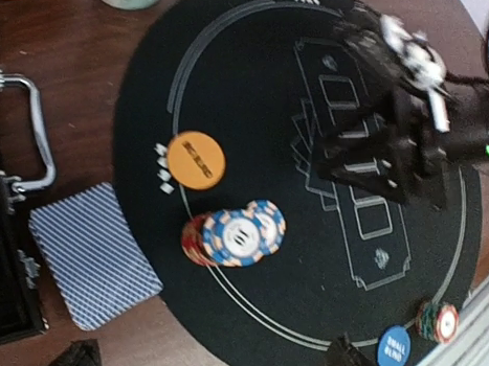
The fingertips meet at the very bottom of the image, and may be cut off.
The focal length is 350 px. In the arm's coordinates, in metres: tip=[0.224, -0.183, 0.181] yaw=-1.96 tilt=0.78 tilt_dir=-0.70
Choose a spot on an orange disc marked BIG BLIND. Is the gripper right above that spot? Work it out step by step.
Orange disc marked BIG BLIND: pixel (195, 155)
Going straight down, the gripper lands at: (149, 313)
Offset right in the image ≈ 0.032 m
Offset up in the image ≈ 0.127 m
Image right, in the arm's axes = (cos(yaw), sin(yaw)) = (cos(-1.96), sin(-1.96)) = (-0.379, -0.925)
Image up, in the arm's axes = (-sin(yaw), cos(yaw)) = (0.925, -0.379)
Move = offset right × image right + offset up × image up = 0.032 × (-0.379, -0.925) + 0.127 × (0.925, -0.379) = (0.105, -0.078) m
New position = tip + move = (0.224, -0.183) + (0.105, -0.078) = (0.329, -0.261) m
Distance to move = √(0.105² + (-0.078)²) = 0.131 m
Lined up (within 0.02 m)? 0.131 ≥ 0.02, so no
